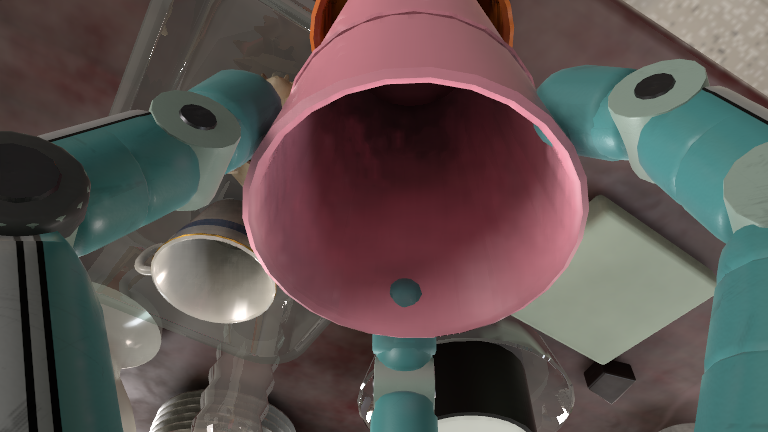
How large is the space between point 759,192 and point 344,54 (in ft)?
0.261

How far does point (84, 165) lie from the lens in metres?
0.078

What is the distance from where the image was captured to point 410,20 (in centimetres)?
12.7

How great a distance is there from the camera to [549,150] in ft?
0.420

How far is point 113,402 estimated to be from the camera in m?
0.061

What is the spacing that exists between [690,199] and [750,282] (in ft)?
0.077

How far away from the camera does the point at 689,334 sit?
0.465 metres

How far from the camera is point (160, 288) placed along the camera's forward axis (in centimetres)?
36.1

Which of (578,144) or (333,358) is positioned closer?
(578,144)

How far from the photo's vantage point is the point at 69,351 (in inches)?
2.31

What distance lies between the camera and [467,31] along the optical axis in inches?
5.00

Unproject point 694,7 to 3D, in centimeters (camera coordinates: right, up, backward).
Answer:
(58.1, 39.0, -103.2)

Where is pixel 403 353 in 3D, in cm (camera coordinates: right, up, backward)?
(0.5, -3.7, -14.8)

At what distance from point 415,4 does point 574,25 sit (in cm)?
20.2

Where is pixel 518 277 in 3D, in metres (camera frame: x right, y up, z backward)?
(0.034, -0.016, -0.140)

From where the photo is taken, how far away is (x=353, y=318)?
0.144 metres

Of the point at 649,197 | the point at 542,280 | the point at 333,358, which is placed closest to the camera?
the point at 542,280

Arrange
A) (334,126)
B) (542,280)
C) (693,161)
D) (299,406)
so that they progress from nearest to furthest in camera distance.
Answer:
(693,161)
(542,280)
(334,126)
(299,406)

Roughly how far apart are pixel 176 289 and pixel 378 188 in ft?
0.797

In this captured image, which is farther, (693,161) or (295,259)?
(295,259)

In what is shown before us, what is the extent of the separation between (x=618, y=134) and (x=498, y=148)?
7.1cm

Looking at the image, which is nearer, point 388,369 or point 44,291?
point 44,291

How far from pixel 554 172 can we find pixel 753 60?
4.005ft
